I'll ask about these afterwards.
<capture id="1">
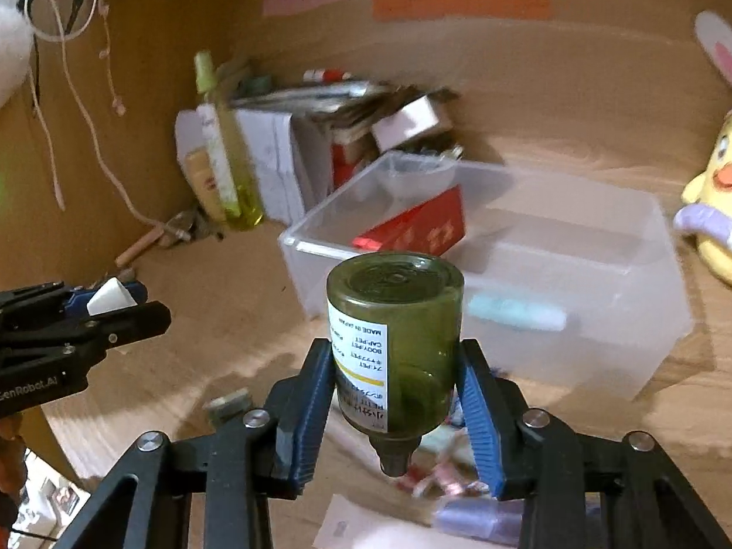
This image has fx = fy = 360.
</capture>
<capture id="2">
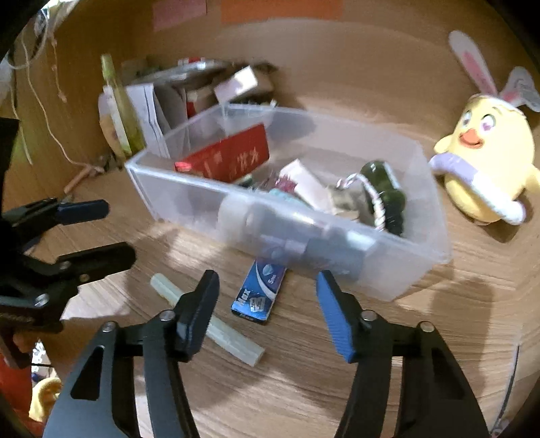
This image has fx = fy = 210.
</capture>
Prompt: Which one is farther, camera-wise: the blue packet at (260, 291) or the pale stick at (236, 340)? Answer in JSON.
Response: {"result": "blue packet"}

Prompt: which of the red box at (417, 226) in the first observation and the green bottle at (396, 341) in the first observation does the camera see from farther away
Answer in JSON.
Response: {"result": "red box"}

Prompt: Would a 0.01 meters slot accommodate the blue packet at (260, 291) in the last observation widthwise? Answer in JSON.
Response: {"result": false}

